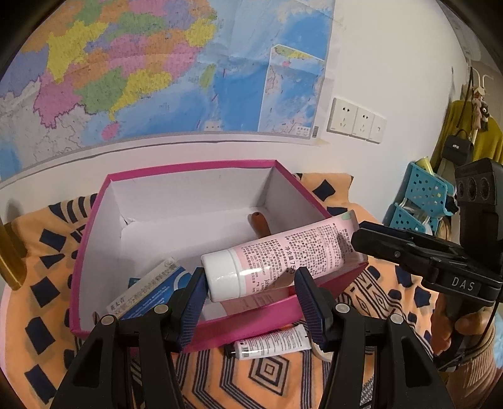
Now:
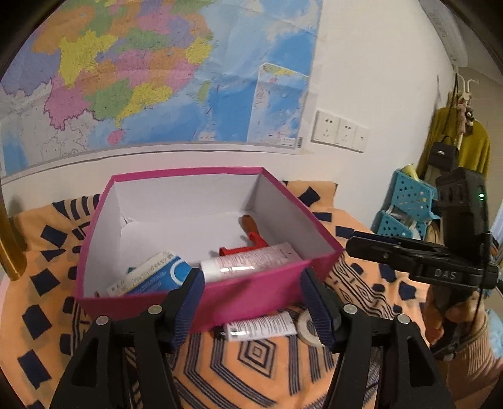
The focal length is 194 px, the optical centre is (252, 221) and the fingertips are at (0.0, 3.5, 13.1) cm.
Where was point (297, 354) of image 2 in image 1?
[310, 370]
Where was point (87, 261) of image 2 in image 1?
[83, 269]
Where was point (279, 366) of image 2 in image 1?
[292, 383]
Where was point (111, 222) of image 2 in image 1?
[110, 224]
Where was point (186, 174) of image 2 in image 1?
[189, 169]
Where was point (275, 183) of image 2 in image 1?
[288, 177]
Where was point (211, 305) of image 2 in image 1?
[220, 321]
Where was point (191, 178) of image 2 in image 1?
[196, 174]
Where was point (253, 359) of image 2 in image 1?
[264, 376]
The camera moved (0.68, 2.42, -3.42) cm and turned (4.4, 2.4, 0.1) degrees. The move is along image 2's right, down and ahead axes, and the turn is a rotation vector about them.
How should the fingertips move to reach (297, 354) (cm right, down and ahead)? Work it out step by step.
Same point in image 1: (310, 370)
Lens distortion: too large to triangulate
Depth by eye: about 19.5 cm
Right of the camera: about 5.5 cm
Down from the camera: about 16.6 cm
From the fingertips = (right, down, depth) - fingertips = (5.5, 16.6, 19.5) - (0.0, 3.5, 13.1) = (5.5, 13.1, 6.4) cm
Between the fingers? no
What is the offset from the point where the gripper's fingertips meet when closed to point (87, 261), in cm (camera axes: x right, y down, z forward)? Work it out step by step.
Same point in image 1: (83, 269)
Lens distortion: too large to triangulate
Depth by eye: about 14.3 cm
Right of the camera: about -17.0 cm
Down from the camera: about 4.1 cm
From the fingertips = (right, down, depth) - fingertips = (-17.0, 4.1, 14.3) - (0.0, 3.5, 13.1) = (-17.0, 0.6, 1.2) cm
Between the fingers? no
